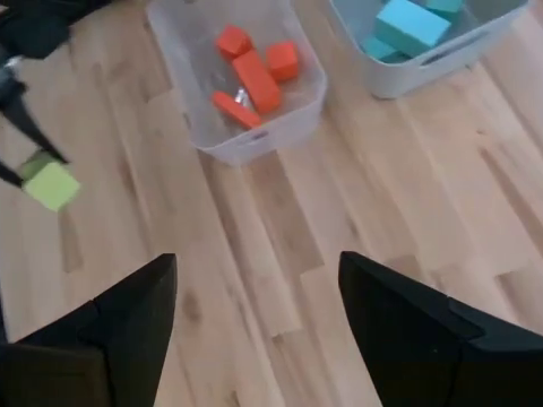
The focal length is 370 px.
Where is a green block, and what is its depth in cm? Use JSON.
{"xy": [51, 185], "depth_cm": 27.1}
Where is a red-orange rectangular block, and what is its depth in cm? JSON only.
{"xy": [257, 79], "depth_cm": 39.9}
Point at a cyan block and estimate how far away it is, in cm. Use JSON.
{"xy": [410, 27], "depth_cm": 35.0}
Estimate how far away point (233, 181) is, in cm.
42.2
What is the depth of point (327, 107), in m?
0.407
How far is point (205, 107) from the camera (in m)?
0.451
